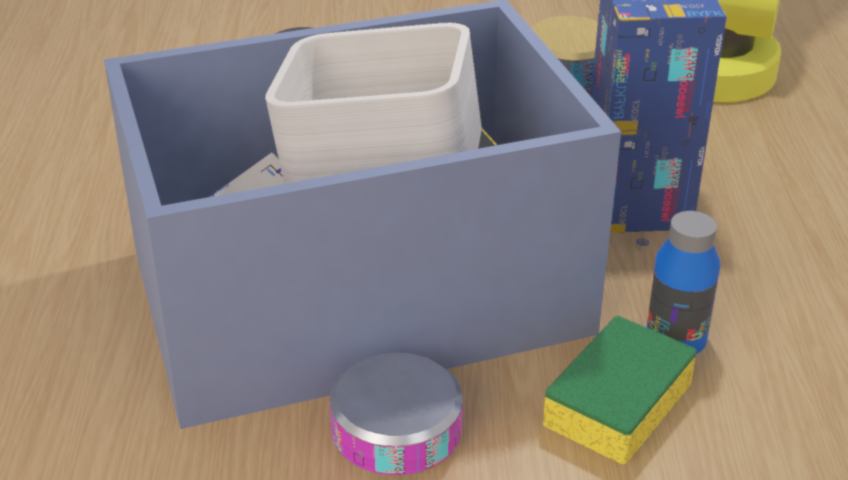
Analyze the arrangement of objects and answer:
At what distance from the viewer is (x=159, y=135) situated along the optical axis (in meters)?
0.923

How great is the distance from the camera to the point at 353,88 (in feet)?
3.033

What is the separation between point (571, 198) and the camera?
2.720 ft

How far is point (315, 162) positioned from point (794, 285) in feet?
1.252

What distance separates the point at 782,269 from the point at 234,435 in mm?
435

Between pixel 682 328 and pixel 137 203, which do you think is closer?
pixel 137 203

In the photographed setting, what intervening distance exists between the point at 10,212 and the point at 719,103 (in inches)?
24.86

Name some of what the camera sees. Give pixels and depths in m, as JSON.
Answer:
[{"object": "bin", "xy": [378, 118], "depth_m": 0.805}, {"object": "can", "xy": [396, 414], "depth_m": 0.796}]

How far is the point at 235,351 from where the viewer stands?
81.2 cm

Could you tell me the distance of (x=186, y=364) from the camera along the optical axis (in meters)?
0.805

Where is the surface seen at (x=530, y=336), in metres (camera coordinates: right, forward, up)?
(0.074, 0.890, -0.067)

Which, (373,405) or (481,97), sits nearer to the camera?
(373,405)

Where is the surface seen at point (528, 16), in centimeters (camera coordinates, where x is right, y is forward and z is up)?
(10.8, 131.4, 23.0)

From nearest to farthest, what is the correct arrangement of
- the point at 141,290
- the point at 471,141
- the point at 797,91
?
the point at 471,141
the point at 141,290
the point at 797,91

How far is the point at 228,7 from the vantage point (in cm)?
133.0

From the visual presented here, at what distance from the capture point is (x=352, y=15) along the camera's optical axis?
1316mm

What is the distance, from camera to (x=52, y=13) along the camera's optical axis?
1.318 meters

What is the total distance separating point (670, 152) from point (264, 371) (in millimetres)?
356
